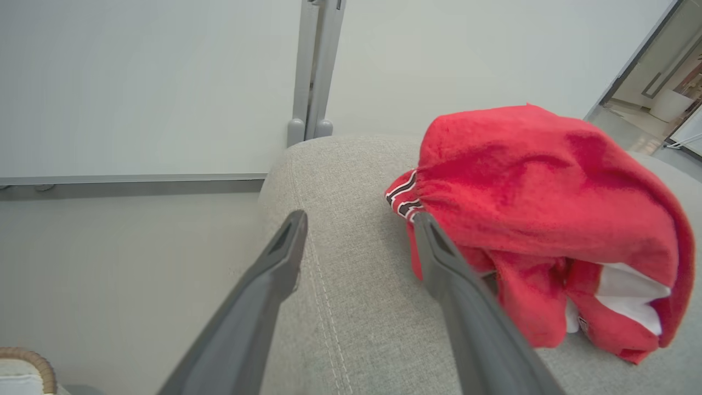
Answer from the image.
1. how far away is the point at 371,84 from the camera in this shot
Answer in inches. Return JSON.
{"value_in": 24.6}
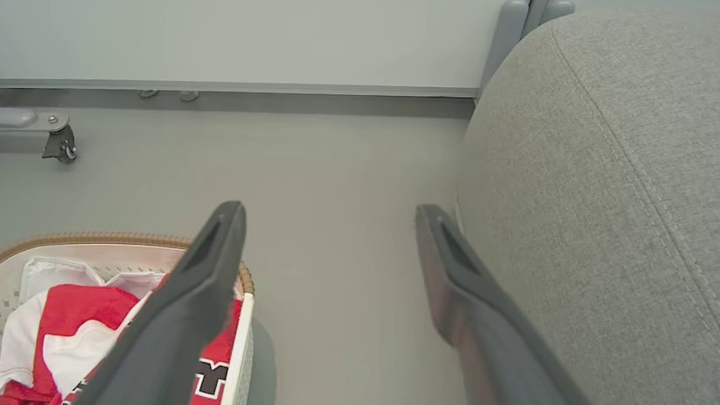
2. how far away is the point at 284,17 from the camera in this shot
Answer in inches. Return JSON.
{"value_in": 25.5}
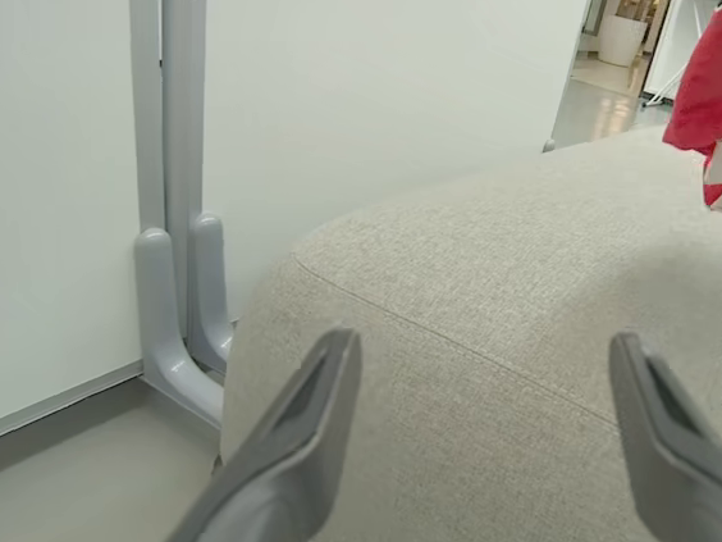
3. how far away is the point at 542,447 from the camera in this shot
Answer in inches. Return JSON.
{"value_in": 13.8}
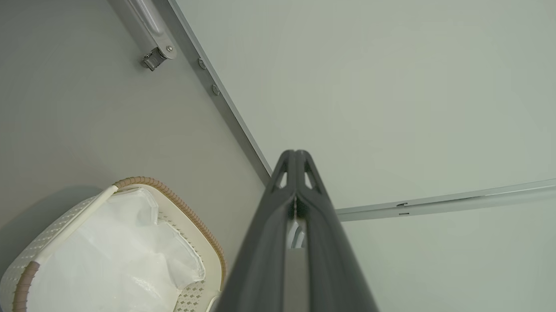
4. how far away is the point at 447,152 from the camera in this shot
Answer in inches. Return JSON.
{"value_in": 26.4}
